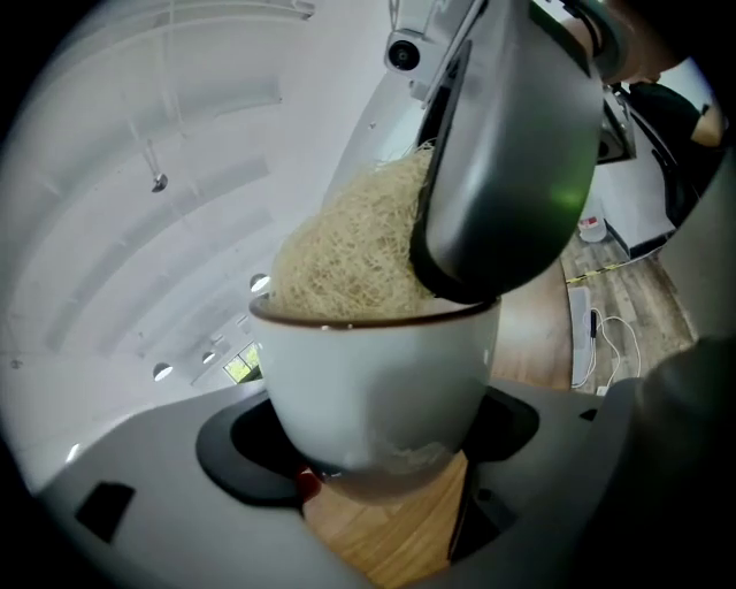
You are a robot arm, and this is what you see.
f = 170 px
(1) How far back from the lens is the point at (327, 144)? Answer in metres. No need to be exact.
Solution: 1.66 metres
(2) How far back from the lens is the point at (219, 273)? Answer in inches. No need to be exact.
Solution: 133 inches
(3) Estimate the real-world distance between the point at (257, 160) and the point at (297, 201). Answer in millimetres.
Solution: 1092 millimetres
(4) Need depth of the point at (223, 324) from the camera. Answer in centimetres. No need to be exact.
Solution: 440 centimetres
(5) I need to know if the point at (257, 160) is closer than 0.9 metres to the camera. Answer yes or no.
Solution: no
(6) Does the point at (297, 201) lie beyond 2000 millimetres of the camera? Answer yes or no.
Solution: yes
